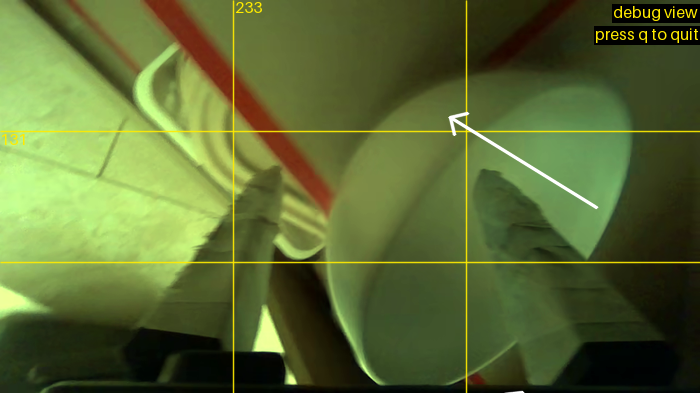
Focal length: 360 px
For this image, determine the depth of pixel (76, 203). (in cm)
54.8 centimetres
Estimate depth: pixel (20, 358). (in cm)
59.7 centimetres
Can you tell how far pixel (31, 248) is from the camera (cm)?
54.5 centimetres
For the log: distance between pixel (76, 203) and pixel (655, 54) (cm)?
70.3 centimetres
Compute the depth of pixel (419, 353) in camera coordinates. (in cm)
15.1 centimetres
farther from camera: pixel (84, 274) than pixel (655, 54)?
yes
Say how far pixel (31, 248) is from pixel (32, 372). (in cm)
23.7 centimetres
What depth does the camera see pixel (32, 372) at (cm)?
60.8 centimetres
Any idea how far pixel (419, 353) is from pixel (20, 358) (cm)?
76.3 centimetres
